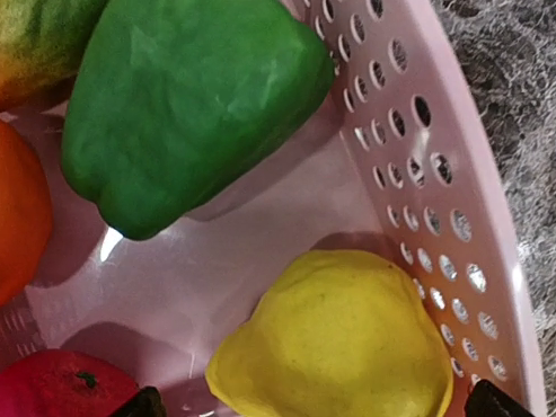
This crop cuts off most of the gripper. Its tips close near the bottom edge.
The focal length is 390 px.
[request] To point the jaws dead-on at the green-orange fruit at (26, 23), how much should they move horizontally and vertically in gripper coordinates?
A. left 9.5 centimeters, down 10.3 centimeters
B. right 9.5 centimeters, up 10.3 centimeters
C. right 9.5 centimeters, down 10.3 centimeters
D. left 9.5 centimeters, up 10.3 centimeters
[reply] D. left 9.5 centimeters, up 10.3 centimeters
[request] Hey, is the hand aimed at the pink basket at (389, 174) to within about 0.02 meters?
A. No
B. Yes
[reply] A. No
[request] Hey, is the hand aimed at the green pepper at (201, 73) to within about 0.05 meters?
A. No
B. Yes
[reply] A. No
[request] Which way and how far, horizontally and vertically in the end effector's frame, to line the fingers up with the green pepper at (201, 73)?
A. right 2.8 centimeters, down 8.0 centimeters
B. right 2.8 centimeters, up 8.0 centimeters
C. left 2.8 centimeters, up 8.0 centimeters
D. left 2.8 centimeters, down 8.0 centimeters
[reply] C. left 2.8 centimeters, up 8.0 centimeters
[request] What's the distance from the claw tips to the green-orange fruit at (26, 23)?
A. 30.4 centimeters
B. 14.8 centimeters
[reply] B. 14.8 centimeters
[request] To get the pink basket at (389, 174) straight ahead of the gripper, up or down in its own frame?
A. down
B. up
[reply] B. up
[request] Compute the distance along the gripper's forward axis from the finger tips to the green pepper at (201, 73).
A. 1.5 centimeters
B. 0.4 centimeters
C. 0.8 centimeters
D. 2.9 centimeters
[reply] D. 2.9 centimeters
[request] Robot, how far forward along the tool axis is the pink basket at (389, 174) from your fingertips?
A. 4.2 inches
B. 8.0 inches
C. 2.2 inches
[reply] C. 2.2 inches
